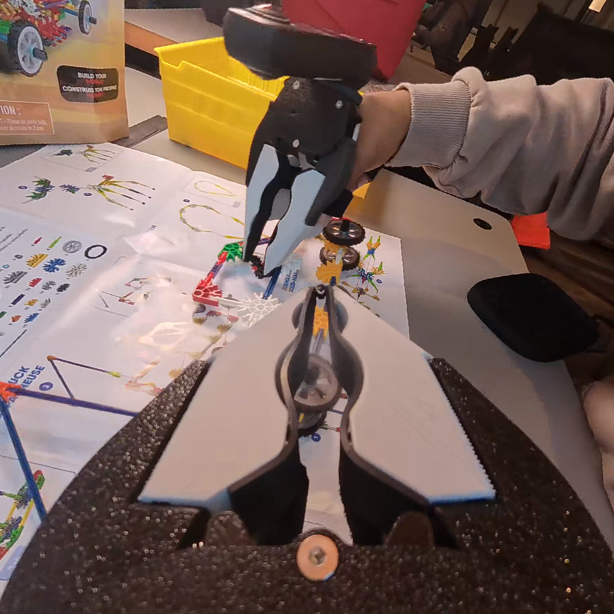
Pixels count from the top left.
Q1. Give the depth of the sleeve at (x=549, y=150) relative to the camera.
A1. The sleeve at (x=549, y=150) lies at roughly 34.4 cm from the camera.

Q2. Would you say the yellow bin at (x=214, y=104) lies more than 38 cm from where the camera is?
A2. yes

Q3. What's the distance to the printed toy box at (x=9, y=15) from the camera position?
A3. The printed toy box at (x=9, y=15) has a depth from the camera of 36.4 cm.

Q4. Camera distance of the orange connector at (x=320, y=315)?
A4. The photo places the orange connector at (x=320, y=315) at a depth of 12.6 cm.

